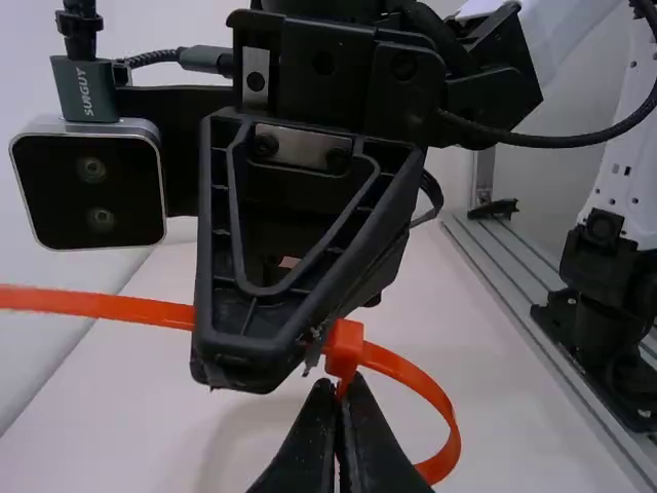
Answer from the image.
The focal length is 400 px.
Compute the depth of the spot at column 503, row 101 in camera coordinates.
A) 0.208 m
B) 0.101 m
C) 0.883 m
D) 0.428 m
Answer: A) 0.208 m
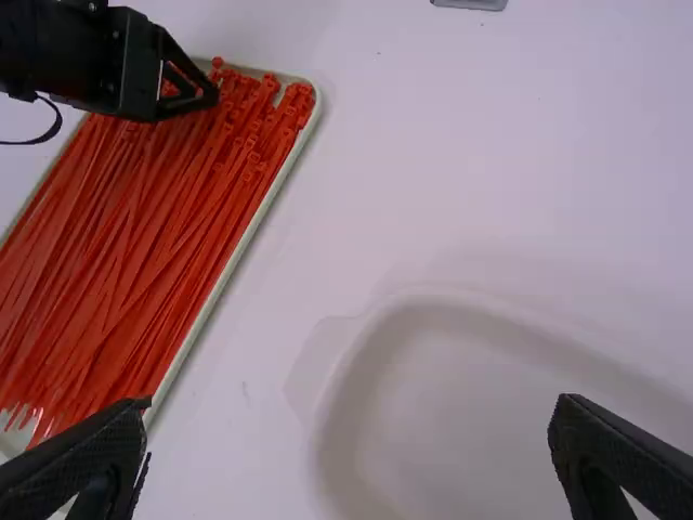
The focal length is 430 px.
Compute the depth of the spot at column 76, row 405 in camera coordinates.
A) 0.317 m
B) 0.090 m
C) 0.168 m
Answer: A) 0.317 m
